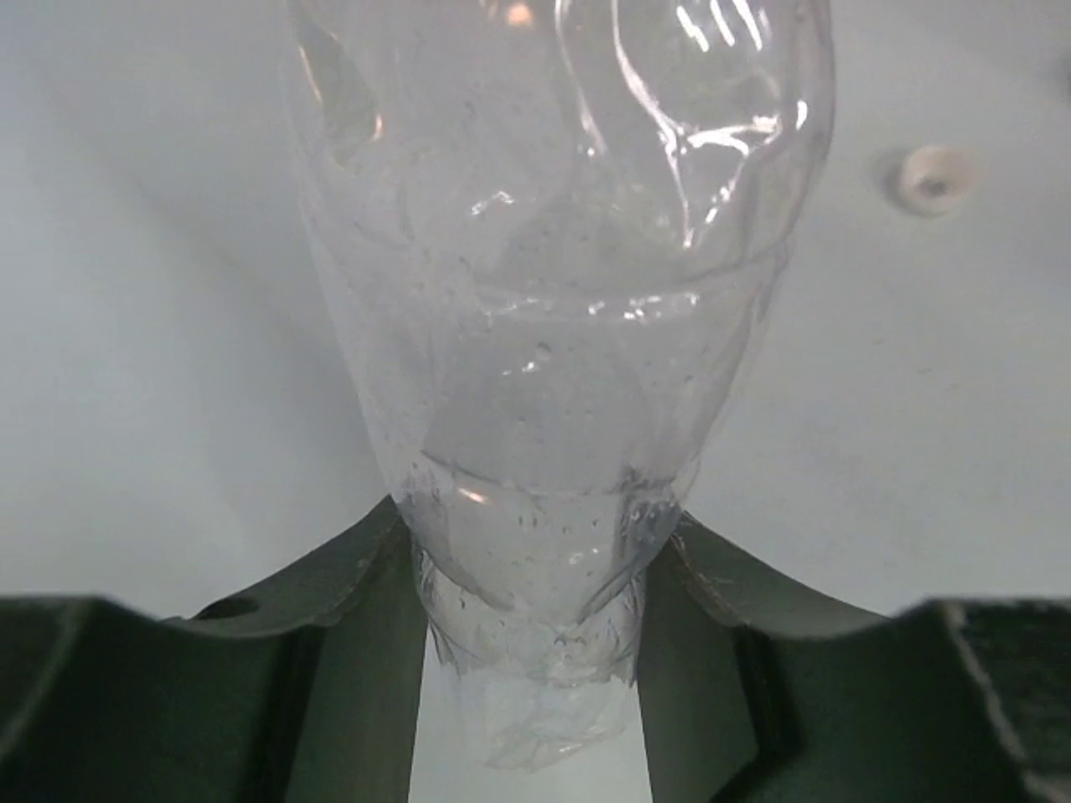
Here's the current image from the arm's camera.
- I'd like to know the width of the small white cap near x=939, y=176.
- 36mm
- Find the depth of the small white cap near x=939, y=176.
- 304mm
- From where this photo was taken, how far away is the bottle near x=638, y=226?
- 296mm
